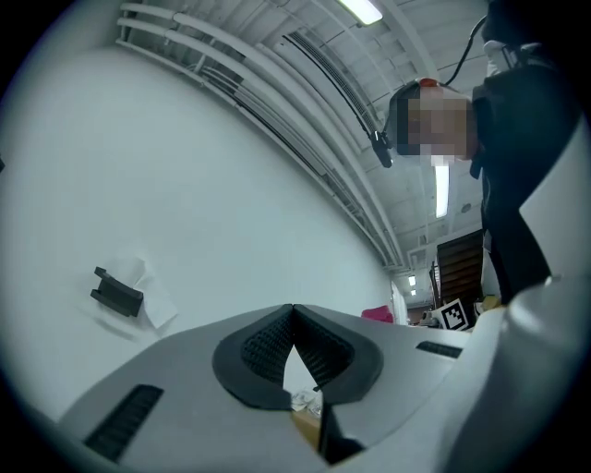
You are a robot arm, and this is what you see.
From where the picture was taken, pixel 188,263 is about forty-five centimetres away.
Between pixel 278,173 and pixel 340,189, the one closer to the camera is pixel 278,173.
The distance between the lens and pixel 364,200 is one hundred fifty-nine centimetres.
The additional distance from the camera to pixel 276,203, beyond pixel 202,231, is forty-one centimetres.
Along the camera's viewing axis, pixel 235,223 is sixty-five centimetres out.
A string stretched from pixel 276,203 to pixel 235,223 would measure thirty-six centimetres.
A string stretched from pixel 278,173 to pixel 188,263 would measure ninety-one centimetres.
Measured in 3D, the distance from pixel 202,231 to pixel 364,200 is one hundred seventy centimetres.
